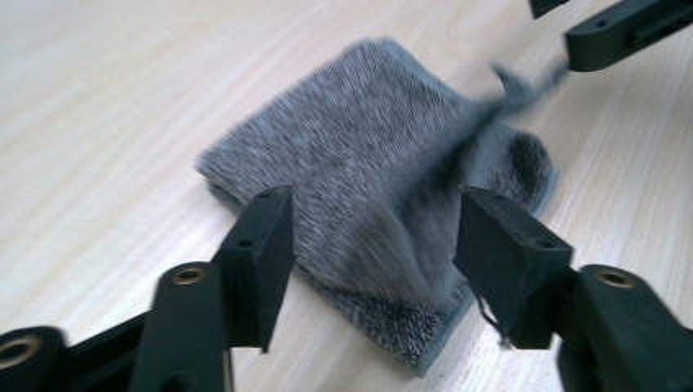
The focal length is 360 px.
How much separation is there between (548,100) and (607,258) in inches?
4.47

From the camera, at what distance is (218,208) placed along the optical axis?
0.19 m

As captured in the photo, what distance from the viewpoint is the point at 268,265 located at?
0.257 ft

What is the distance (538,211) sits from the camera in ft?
0.61

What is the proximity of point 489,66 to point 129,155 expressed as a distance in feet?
0.80

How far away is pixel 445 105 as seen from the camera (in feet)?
0.62

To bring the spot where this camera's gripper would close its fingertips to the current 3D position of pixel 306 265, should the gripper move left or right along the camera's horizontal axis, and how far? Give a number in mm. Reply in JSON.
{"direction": "left", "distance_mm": 28}

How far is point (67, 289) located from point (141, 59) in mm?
165

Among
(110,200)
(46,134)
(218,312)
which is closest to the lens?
(218,312)

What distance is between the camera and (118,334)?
0.06 metres

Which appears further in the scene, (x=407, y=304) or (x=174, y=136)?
(x=174, y=136)

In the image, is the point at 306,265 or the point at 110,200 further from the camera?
the point at 110,200

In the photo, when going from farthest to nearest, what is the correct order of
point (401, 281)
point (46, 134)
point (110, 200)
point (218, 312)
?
point (46, 134)
point (110, 200)
point (401, 281)
point (218, 312)

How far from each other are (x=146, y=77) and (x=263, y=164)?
5.53 inches

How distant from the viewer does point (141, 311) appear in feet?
0.52

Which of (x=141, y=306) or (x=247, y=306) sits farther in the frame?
(x=141, y=306)

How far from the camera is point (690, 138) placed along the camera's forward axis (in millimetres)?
221

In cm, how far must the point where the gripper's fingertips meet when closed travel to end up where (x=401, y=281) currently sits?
4.7

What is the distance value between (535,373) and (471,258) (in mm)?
90

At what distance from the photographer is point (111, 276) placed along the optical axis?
0.17 metres

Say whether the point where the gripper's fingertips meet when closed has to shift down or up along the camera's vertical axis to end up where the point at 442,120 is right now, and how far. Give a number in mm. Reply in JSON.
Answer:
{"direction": "up", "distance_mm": 46}

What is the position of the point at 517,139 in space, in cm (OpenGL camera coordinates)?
(9.5, 3.1, -19.5)

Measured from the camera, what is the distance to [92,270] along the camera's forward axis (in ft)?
0.55

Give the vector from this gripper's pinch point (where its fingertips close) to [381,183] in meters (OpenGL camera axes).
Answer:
(0.006, 0.012, -0.050)

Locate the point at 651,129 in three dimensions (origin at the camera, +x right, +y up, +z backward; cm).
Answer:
(19.6, 4.2, -22.4)

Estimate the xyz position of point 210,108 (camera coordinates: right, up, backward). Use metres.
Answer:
(-0.086, 0.055, -0.225)

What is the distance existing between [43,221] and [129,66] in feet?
0.40
